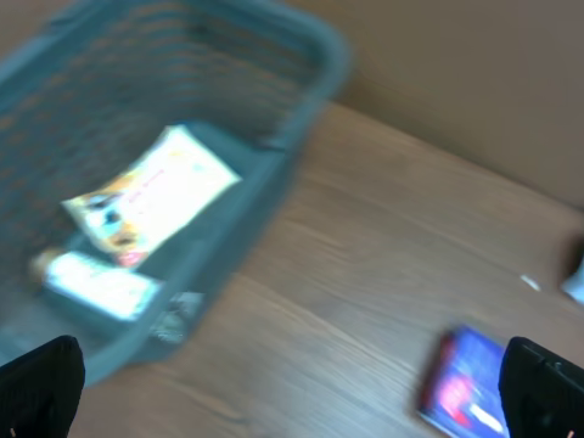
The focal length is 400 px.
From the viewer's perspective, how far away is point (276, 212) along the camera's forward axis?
25.23 inches

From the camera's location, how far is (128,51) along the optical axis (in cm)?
50.4

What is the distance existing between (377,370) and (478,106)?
1.398 feet

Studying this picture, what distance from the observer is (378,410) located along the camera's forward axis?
52.0 centimetres

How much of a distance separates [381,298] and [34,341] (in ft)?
1.53

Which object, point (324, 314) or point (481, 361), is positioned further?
point (324, 314)

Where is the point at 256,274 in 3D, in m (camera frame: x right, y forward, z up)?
(-0.054, 0.592, -0.083)

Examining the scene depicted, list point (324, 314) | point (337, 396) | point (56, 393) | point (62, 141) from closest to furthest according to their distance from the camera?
1. point (56, 393)
2. point (62, 141)
3. point (337, 396)
4. point (324, 314)

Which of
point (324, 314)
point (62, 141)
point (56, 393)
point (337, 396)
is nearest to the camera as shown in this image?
point (56, 393)

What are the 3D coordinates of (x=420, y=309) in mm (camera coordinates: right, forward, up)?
(189, 584, -134)

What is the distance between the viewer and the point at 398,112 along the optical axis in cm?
70.8

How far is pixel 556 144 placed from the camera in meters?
0.60

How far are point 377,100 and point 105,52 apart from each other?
0.45 meters

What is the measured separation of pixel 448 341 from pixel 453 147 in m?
0.34

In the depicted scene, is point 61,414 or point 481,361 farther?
point 481,361

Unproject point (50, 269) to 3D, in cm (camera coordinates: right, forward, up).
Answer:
(-31.1, 50.1, -6.5)

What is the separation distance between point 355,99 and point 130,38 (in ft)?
1.32

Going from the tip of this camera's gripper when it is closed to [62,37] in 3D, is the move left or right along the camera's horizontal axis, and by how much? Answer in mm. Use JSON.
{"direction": "left", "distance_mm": 246}

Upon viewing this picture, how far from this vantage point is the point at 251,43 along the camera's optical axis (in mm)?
489

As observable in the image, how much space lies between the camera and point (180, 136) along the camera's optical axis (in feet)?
2.02

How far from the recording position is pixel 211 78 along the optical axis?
0.58 m

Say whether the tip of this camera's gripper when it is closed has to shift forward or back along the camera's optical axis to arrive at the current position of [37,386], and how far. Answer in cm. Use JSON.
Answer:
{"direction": "back", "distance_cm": 2.4}

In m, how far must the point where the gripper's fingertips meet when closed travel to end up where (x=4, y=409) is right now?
0.06

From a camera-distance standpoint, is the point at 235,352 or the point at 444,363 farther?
the point at 235,352

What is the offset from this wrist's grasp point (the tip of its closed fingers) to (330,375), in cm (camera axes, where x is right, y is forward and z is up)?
(5.4, 44.0, -17.8)

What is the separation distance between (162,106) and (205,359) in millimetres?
381

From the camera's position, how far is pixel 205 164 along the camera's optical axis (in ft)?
1.98
